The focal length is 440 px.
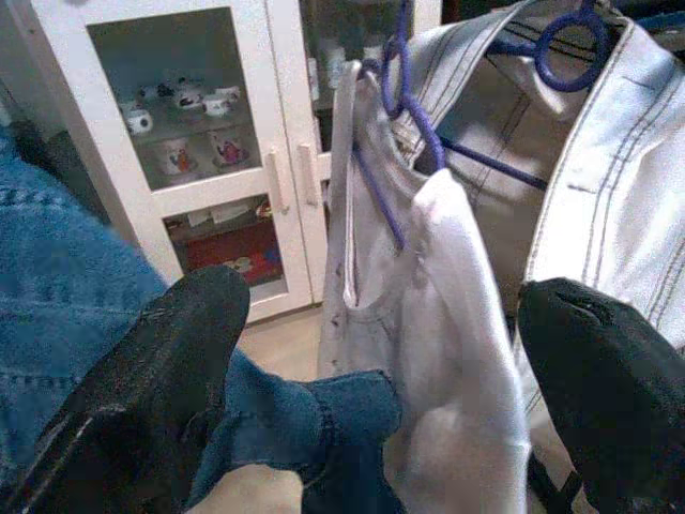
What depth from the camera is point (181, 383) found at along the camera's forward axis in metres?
0.069

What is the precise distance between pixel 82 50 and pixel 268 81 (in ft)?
1.024

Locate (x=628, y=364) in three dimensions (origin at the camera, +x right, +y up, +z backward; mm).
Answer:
(43, -16, -66)

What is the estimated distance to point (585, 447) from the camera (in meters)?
0.078

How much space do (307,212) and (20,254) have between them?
0.881 meters

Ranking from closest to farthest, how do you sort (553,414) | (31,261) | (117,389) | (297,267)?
1. (117,389)
2. (553,414)
3. (31,261)
4. (297,267)

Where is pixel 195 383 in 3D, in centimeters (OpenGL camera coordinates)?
(-2.6, -2.1, -7.4)

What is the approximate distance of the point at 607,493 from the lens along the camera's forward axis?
7.3cm

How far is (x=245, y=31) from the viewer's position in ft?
2.583

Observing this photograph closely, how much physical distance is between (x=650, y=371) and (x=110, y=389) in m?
0.078

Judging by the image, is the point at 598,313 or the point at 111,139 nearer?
the point at 598,313

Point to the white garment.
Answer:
(460, 354)

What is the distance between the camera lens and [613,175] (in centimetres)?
19.2

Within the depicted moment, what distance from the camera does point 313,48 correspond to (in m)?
0.937

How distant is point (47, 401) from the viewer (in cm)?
15.9

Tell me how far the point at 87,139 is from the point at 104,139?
0.036 m

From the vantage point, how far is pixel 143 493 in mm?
64

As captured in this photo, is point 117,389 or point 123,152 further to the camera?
point 123,152
